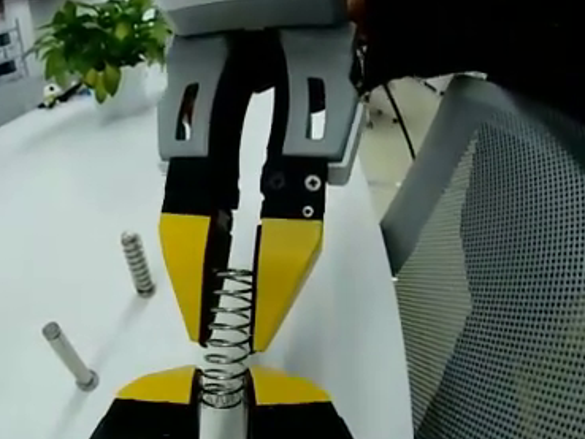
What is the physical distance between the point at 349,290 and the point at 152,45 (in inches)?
28.71

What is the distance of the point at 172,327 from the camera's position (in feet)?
0.74

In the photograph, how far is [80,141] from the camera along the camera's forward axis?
59.4 cm

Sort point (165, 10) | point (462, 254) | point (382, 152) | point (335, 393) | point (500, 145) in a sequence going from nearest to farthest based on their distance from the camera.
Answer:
point (165, 10) < point (335, 393) < point (500, 145) < point (462, 254) < point (382, 152)

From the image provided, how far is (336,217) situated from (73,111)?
975 mm

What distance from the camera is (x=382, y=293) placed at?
0.26 m

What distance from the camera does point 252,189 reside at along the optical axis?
396mm

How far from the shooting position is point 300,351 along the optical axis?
8.39 inches

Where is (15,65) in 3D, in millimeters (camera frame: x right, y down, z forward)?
(-4823, -2822, 3986)

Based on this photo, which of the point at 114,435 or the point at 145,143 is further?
the point at 145,143

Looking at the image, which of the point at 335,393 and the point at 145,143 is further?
the point at 145,143

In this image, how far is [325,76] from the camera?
121 millimetres

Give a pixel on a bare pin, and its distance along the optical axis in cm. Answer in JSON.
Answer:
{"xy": [65, 357], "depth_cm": 15.3}

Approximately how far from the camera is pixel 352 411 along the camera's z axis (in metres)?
0.17

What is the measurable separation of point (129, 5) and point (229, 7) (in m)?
0.70

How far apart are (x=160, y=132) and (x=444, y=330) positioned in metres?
0.22

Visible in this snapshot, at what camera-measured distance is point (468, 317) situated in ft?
0.67

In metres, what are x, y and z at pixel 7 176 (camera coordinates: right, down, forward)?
(-0.541, -0.082, 0.468)

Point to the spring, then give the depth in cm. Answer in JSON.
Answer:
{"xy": [232, 324], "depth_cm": 11.8}
